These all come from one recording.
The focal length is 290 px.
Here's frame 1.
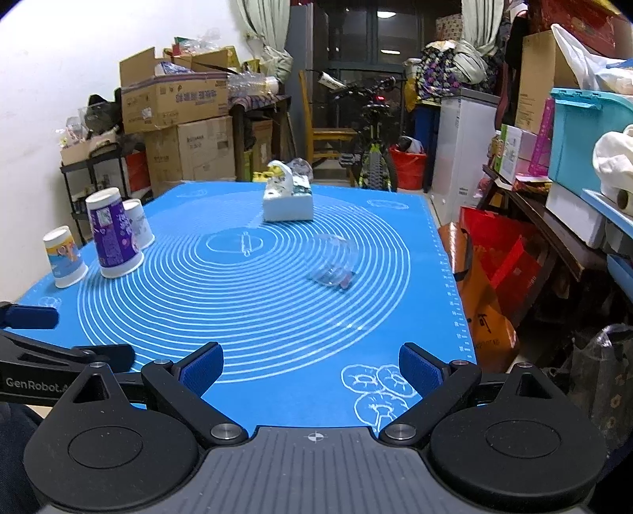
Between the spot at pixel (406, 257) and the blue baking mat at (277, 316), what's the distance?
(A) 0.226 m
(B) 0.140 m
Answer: (A) 0.226 m
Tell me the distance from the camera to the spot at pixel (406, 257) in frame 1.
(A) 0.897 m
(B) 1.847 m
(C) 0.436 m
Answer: (C) 0.436 m
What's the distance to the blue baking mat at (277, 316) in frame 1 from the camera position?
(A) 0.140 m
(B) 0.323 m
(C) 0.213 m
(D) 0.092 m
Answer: (B) 0.323 m
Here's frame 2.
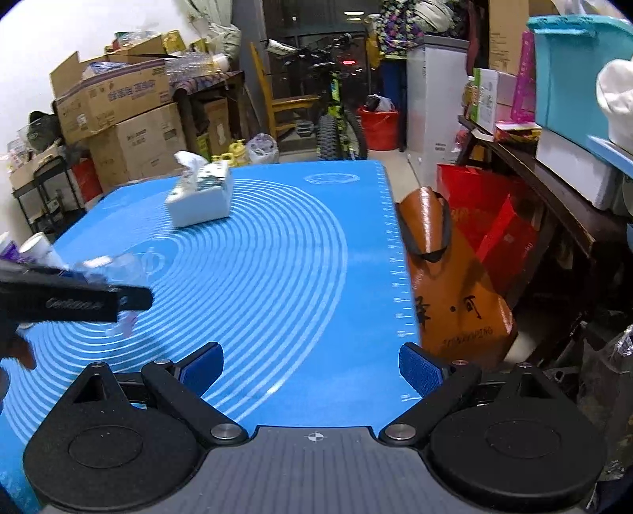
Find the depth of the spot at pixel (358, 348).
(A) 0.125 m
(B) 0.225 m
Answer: (B) 0.225 m
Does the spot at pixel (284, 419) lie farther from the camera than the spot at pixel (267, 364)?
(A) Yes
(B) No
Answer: (B) No
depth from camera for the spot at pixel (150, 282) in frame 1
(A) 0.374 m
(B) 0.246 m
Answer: (A) 0.374 m
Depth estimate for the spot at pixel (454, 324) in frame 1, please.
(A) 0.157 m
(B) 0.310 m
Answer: (B) 0.310 m
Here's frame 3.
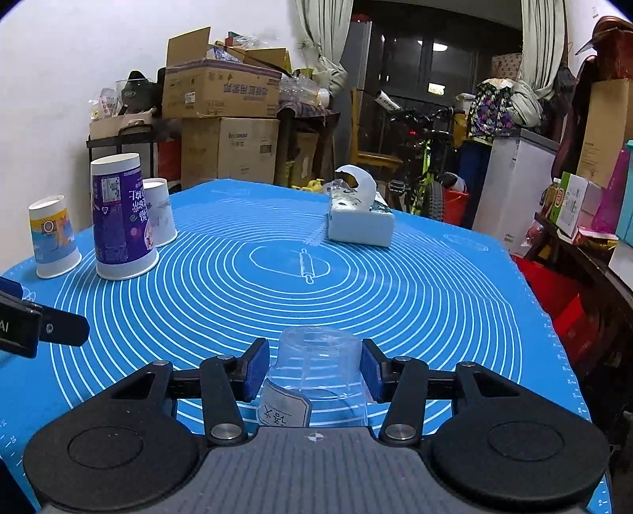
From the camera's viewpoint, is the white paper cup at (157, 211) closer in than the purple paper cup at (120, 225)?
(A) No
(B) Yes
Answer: (A) No
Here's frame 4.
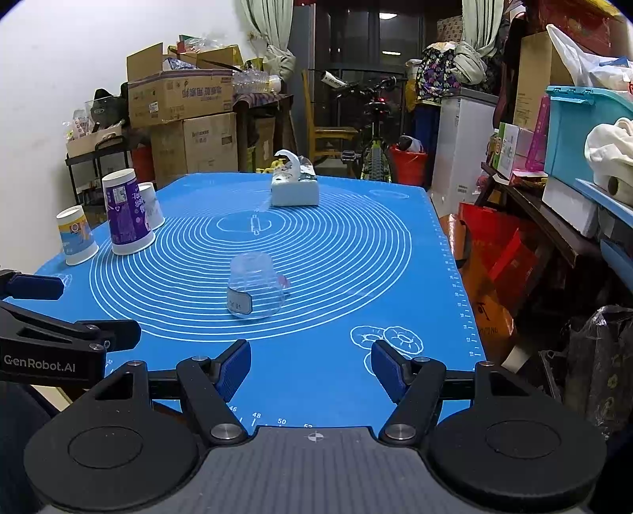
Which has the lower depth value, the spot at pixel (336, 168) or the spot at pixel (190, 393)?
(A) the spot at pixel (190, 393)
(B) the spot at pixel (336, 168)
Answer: (A) the spot at pixel (190, 393)
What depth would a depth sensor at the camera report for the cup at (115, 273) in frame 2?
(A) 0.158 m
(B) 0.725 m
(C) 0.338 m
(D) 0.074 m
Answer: (C) 0.338 m
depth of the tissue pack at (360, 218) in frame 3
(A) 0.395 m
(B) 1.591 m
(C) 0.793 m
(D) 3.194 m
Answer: (A) 0.395 m
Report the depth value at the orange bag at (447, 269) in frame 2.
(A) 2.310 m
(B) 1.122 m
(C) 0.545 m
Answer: (C) 0.545 m
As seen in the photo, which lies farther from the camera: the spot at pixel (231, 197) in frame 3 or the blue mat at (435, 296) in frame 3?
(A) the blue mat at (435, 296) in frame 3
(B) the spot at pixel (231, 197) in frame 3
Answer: (B) the spot at pixel (231, 197) in frame 3
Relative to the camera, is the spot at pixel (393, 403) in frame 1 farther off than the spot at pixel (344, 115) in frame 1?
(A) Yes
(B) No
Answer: (B) No
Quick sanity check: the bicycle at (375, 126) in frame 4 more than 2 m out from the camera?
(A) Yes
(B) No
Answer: (B) No
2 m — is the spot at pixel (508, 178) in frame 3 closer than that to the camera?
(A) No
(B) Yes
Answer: (B) Yes
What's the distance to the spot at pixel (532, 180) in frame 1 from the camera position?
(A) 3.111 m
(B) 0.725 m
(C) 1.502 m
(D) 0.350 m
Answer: (B) 0.725 m
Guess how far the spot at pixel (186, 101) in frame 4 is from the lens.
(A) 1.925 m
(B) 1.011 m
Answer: (B) 1.011 m
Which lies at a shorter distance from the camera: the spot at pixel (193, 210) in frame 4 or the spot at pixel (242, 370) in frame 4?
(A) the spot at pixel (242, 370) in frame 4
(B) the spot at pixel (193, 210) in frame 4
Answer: (A) the spot at pixel (242, 370) in frame 4
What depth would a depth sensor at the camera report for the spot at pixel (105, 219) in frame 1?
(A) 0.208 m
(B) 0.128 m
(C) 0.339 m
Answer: (C) 0.339 m
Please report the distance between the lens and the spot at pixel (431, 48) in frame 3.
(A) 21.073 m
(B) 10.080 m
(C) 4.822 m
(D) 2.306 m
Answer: (D) 2.306 m
